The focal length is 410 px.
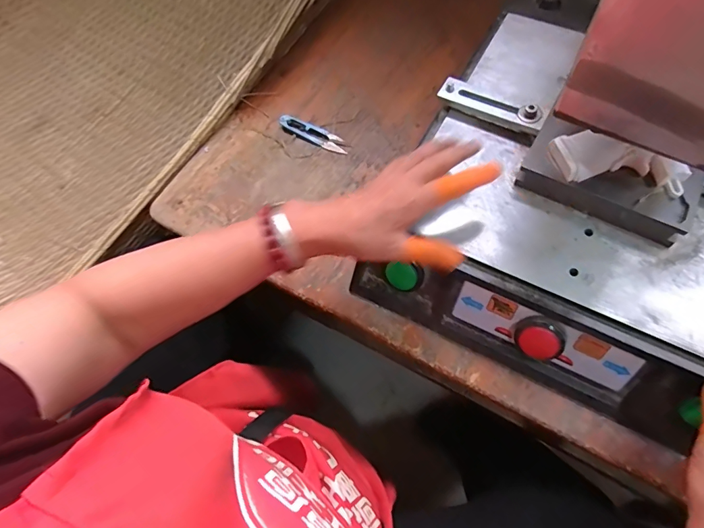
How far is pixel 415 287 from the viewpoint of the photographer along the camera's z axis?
415mm

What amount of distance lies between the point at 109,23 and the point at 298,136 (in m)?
0.644

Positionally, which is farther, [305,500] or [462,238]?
[462,238]

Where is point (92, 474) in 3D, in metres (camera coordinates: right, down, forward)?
(-0.119, 0.098, 0.204)

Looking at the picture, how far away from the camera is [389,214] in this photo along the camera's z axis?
0.346 m

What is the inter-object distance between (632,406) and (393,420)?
1.874 ft

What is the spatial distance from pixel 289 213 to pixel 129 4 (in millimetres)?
849

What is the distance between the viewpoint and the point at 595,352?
0.356m

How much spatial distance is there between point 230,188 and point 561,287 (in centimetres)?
41.1

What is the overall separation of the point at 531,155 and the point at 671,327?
19.0cm

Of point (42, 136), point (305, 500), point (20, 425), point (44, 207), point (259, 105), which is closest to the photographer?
point (20, 425)

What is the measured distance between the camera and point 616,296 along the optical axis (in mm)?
342

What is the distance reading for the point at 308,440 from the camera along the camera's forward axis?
0.410 m

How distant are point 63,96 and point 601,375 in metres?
1.096

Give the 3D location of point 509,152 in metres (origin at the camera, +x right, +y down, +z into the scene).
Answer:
(0.164, -0.115, 0.414)

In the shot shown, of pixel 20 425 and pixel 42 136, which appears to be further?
pixel 42 136

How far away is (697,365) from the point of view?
314 mm

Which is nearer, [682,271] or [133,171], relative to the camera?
[682,271]

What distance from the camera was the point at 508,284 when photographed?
366 mm

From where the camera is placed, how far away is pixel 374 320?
1.474 feet

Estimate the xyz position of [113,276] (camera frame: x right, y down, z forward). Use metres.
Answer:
(-0.184, 0.010, 0.343)

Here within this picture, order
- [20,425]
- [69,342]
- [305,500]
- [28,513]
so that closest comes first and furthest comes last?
1. [28,513]
2. [20,425]
3. [305,500]
4. [69,342]

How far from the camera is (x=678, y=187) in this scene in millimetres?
338
